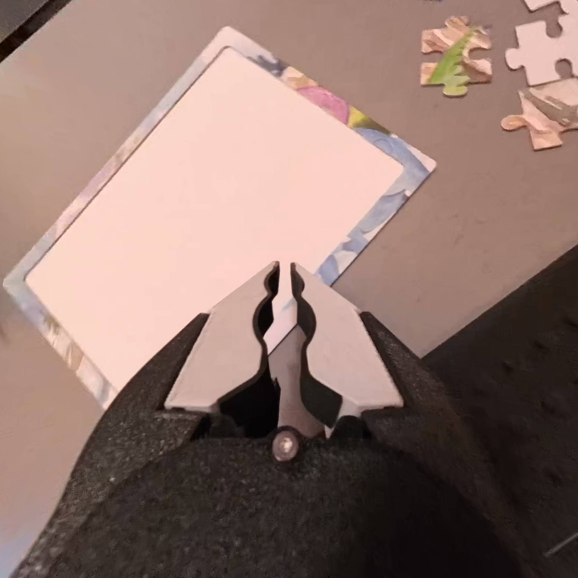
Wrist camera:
[request] I need the depth offset of point (70, 2) relative to point (390, 87), please.
[reply] Compared with point (390, 87), point (70, 2) is farther from the lens by 56 mm.
[request] Give me the range from the camera to point (26, 434).
[reply] Point (26, 434) sits 194 mm from the camera.
[request] Tell me if point (463, 96) is beyond 80 mm from the camera.
[reply] Yes
